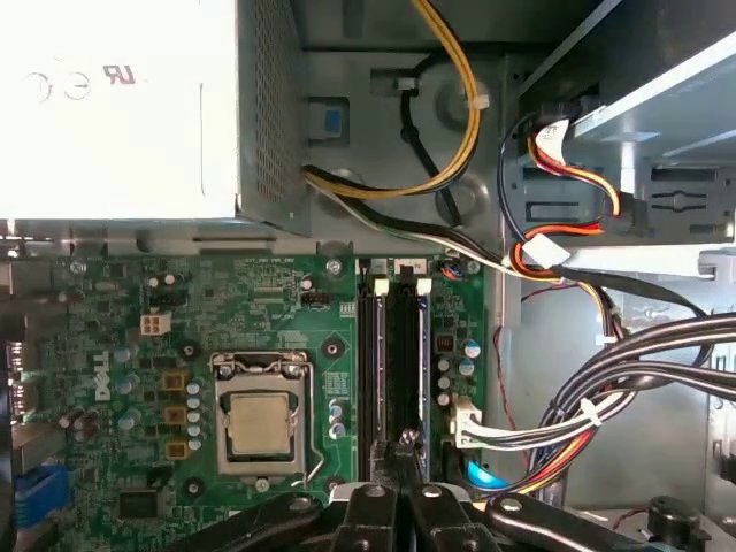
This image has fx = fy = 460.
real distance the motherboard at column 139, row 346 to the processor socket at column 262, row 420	8 centimeters
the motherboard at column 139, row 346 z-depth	24 centimeters
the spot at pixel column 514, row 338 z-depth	26 centimeters
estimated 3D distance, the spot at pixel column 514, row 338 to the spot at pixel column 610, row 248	12 centimeters
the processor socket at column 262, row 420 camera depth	24 centimeters
